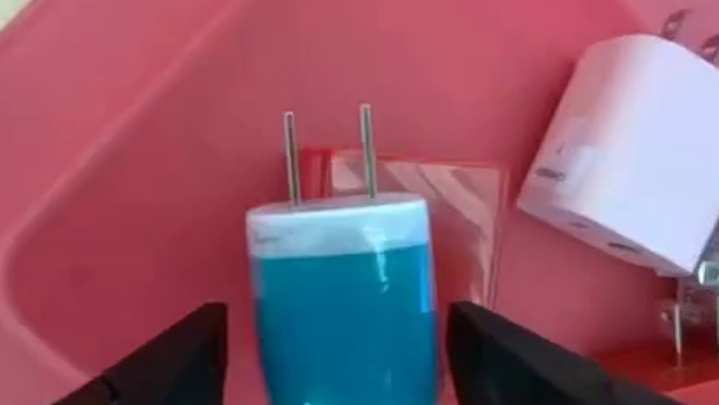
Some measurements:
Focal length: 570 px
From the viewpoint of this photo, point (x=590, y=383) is 75 mm away.
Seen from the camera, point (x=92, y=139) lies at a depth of 126 mm.
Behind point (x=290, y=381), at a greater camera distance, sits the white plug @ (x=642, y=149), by 36 mm.
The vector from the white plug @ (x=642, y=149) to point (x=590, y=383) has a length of 78 mm.
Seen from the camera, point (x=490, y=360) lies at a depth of 90 mm.
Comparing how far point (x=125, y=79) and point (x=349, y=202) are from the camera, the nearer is point (x=349, y=202).
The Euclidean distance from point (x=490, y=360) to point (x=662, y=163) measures 75 mm.
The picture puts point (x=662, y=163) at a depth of 137 mm.
